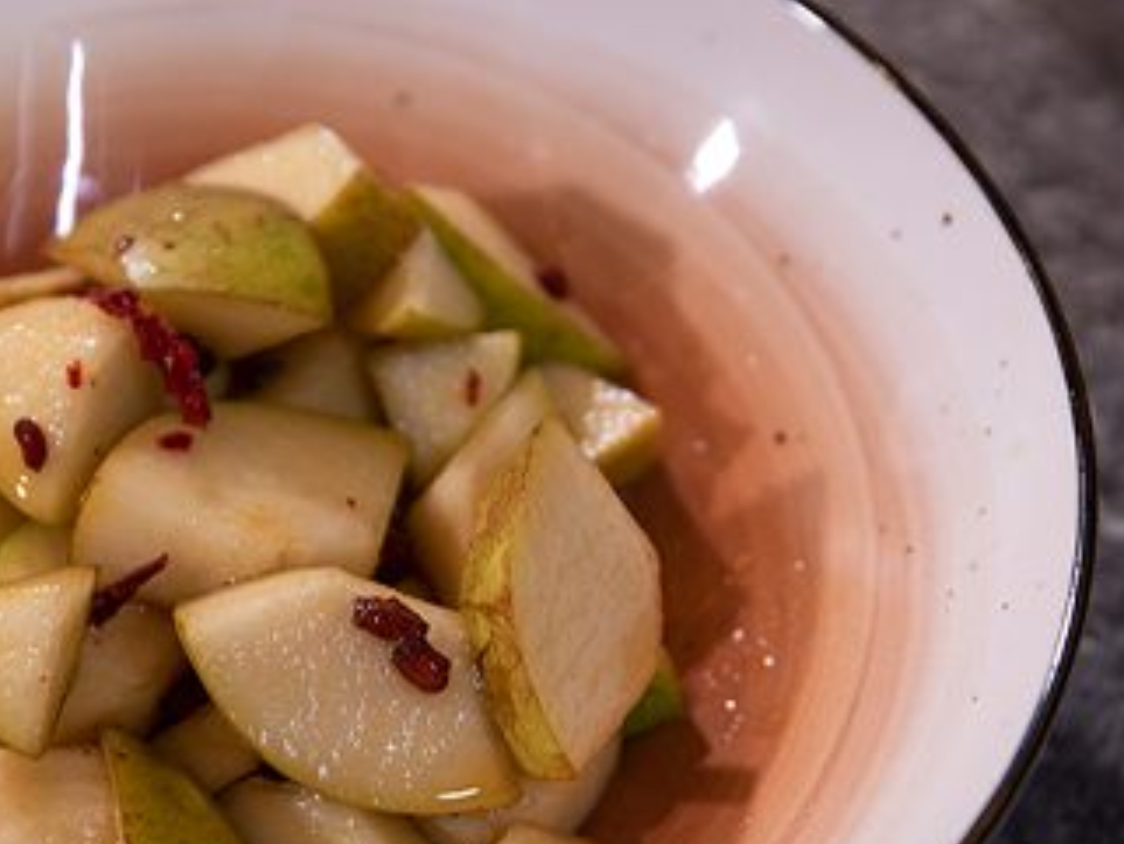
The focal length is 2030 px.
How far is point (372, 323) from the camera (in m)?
0.267
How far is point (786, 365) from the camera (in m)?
0.265
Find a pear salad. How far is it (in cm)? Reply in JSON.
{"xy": [229, 593], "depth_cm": 23.8}
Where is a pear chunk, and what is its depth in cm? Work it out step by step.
Pixel: (562, 604)
Edge pixels: (554, 418), (569, 775)
Size in the image = √((569 − 554)² + (775 − 418)²) = 357 px
Physical size ≈ 4.1 cm
Distance = focal length × physical size ÷ size in the image = 2030 × 4.1 ÷ 357 = 23.3 cm
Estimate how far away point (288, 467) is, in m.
0.249
